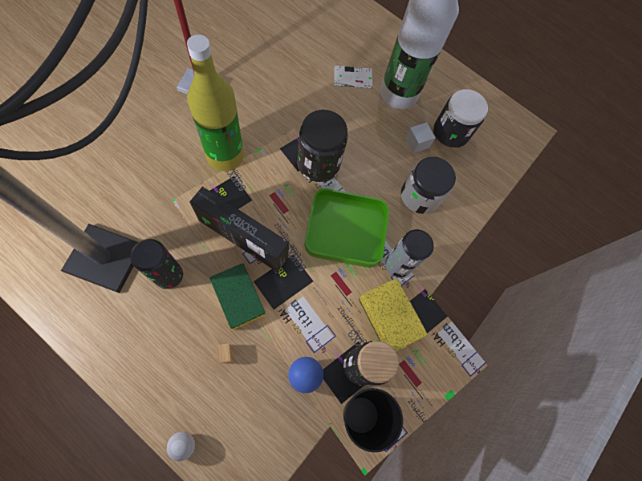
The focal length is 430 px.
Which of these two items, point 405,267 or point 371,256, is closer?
point 405,267

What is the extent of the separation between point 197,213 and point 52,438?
1.083 m

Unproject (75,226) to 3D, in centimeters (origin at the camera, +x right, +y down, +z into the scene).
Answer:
(-36.8, -2.1, 64.3)

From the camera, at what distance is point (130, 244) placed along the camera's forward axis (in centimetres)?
78.5

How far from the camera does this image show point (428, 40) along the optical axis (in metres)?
0.763

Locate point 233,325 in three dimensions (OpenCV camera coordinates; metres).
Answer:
(-0.152, 0.147, 0.742)

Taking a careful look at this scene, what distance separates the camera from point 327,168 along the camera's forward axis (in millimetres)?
818

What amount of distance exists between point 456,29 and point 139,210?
183.9cm

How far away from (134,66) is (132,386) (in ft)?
1.696

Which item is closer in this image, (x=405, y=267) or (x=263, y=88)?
(x=405, y=267)

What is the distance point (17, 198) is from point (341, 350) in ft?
1.756

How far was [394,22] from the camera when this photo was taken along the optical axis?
102.9 centimetres

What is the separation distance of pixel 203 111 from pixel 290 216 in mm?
258

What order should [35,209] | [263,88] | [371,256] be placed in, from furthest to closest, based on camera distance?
[263,88]
[371,256]
[35,209]

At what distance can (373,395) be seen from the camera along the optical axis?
69.7cm

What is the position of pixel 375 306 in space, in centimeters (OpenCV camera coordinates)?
(9.6, 11.7, 76.3)

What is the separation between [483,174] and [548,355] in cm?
44.1

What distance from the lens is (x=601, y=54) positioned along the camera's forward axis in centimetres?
207.5

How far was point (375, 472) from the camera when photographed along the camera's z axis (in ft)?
4.607

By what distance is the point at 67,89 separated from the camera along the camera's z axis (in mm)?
536

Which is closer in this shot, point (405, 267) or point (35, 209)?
point (35, 209)

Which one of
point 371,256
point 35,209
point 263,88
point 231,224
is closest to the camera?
point 35,209

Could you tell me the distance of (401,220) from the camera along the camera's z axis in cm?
86.5
